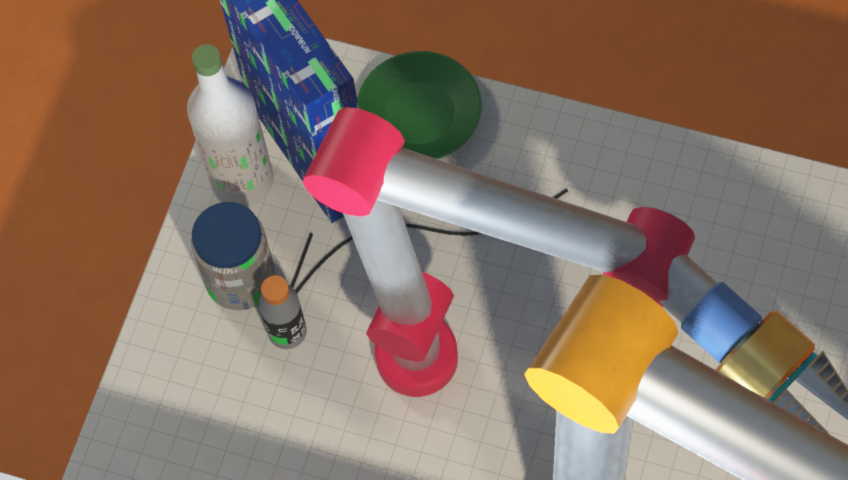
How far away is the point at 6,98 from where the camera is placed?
344.7 centimetres

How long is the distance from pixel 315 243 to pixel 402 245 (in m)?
0.389

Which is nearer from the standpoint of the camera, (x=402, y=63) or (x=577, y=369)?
(x=577, y=369)

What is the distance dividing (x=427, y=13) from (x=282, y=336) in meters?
1.040

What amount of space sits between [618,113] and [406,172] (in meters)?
0.614

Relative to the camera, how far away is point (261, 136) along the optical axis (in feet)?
8.427

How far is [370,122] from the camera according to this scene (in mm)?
2116

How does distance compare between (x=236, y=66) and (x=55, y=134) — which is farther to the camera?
(x=55, y=134)

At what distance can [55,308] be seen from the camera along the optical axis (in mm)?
3297

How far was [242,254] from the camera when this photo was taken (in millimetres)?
2493

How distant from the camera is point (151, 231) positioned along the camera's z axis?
334.0 centimetres

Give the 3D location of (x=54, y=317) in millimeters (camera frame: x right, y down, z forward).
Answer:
(-542, 114, 3291)

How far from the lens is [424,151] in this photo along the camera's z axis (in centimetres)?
266.8

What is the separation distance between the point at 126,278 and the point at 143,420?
77.5 centimetres

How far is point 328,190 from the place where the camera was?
212.2 centimetres

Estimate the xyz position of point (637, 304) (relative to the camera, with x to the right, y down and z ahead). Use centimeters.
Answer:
(17.4, 5.3, 182.7)
